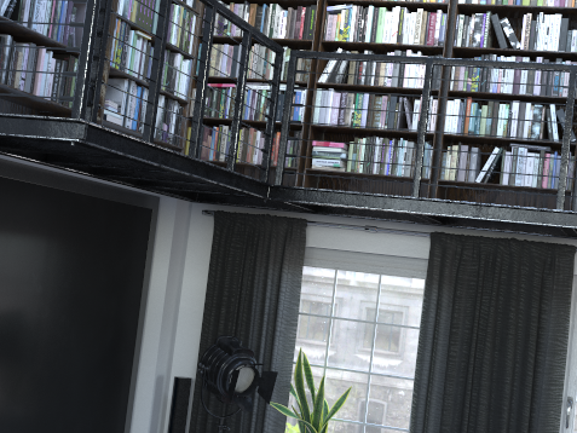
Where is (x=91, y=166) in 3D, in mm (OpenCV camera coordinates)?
(-1031, -264, 5682)

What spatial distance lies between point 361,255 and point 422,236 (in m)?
0.49

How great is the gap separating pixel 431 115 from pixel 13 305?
284 cm

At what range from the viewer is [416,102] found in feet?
22.7

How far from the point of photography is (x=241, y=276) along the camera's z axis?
7.38 metres

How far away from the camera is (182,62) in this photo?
21.9ft

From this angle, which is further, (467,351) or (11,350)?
(467,351)

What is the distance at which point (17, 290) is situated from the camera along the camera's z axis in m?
5.96

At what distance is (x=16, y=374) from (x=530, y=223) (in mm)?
2973

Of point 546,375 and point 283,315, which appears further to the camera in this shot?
point 283,315

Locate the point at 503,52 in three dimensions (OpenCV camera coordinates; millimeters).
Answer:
(1384, -1053, 6808)

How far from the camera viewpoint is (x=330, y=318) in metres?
7.39

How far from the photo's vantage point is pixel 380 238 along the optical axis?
7199 mm

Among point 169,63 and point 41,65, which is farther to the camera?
point 169,63

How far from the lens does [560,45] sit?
21.8 ft

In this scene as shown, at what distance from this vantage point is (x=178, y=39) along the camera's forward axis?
21.7 feet

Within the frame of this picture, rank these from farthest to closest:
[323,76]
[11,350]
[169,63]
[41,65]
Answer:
[323,76]
[169,63]
[11,350]
[41,65]

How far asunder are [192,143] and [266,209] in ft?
6.78

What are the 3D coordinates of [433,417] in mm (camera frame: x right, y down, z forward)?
(932, 1291, 6852)

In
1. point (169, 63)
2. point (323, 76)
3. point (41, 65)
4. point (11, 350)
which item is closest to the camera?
point (41, 65)

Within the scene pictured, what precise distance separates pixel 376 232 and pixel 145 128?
2593 mm

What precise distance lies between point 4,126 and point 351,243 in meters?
3.22

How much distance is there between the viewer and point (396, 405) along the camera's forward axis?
720cm
